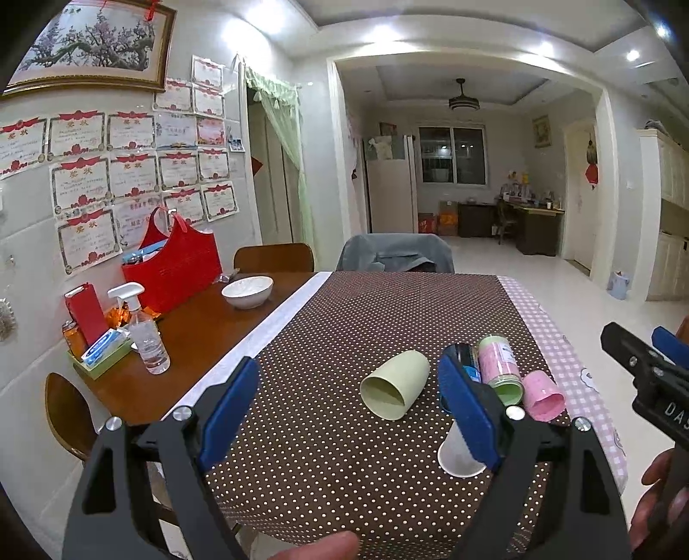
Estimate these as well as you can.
Q1. Order the point at (429, 220) and the refrigerator near (389, 189) by distance to the camera: which is closest?
A1. refrigerator near (389, 189)

Q2. Is the camera closer to the point at (505, 297) than to the point at (400, 407)? Yes or no?
A2. no

Q3. Say how far the refrigerator near (389, 189) is from the point at (400, 407). Answer in m.
A3. 3.84

